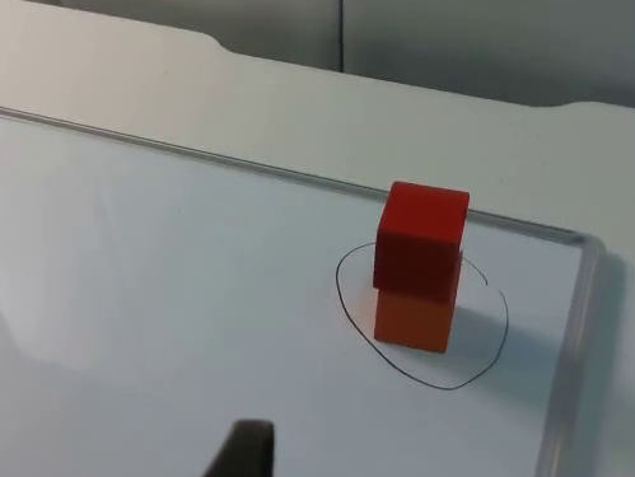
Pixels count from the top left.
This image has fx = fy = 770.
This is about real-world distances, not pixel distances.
Point 40,258 and point 443,429 are 327 mm apart.
Along the camera's viewing axis, point 443,429 is 468 mm out.
Judging by eye, point 40,258 is 589 mm from the camera.
Looking through the camera, point 286,165 is about 687 mm away.
